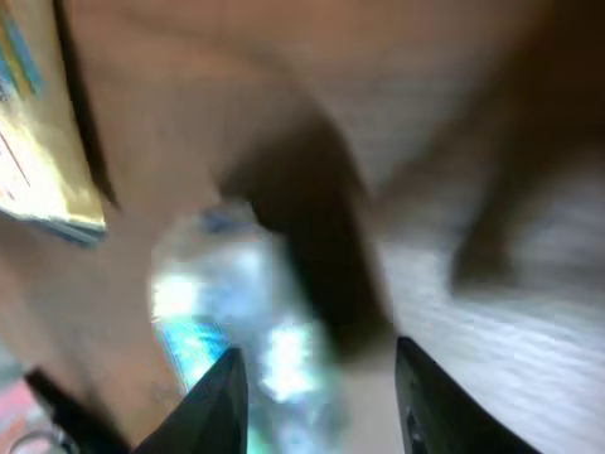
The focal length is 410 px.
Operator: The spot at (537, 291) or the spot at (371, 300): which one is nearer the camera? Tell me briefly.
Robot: the spot at (537, 291)
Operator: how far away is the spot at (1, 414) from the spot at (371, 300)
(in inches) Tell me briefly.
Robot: Best guess: 43.3 inches.
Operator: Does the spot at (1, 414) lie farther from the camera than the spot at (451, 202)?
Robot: yes
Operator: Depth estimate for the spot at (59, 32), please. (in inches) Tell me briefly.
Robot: Close to 6.2 inches.
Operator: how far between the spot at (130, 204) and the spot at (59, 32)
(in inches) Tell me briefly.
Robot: Estimated: 2.8 inches.
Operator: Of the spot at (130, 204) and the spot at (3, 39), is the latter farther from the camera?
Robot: no
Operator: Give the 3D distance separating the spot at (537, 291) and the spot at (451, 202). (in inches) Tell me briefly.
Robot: About 1.0 inches apart.
